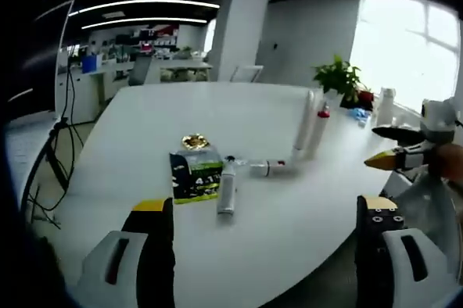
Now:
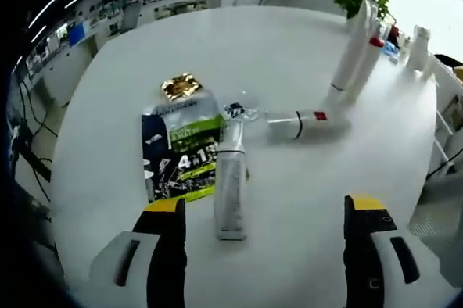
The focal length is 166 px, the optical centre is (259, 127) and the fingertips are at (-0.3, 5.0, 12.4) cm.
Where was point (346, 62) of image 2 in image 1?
[301, 130]
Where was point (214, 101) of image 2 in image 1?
[217, 153]
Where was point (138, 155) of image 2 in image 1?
[166, 174]
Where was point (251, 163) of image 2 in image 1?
[239, 186]
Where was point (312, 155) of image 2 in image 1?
[276, 186]
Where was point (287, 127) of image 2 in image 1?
[261, 168]
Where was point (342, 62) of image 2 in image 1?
[298, 130]
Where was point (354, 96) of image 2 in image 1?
[312, 154]
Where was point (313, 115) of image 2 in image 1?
[277, 163]
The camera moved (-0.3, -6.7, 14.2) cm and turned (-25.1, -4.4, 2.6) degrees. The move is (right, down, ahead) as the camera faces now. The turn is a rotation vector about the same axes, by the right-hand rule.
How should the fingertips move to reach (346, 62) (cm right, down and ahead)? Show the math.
In image 1: (301, 130)
Lens distortion: too large to triangulate
Estimated depth ≈ 20.4 cm
Right of the camera ≈ 12.7 cm
Down from the camera ≈ -9.6 cm
Offset = (right, down, depth) - fingertips = (12.7, -9.6, 20.4) - (-0.3, 5.0, 12.4) = (13.0, -14.6, 8.0) cm
If I closed now, would that point be between the fingertips? no
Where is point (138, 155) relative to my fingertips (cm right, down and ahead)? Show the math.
In image 1: (166, 174)
Lens distortion: too large to triangulate
Estimated depth ≈ 16.9 cm
Right of the camera ≈ -15.6 cm
Down from the camera ≈ 3.6 cm
Offset = (right, down, depth) - fingertips = (-15.6, 3.6, 16.9) - (-0.3, 5.0, 12.4) = (-15.3, -1.4, 4.5) cm
If I closed now, would that point be between the fingertips? no
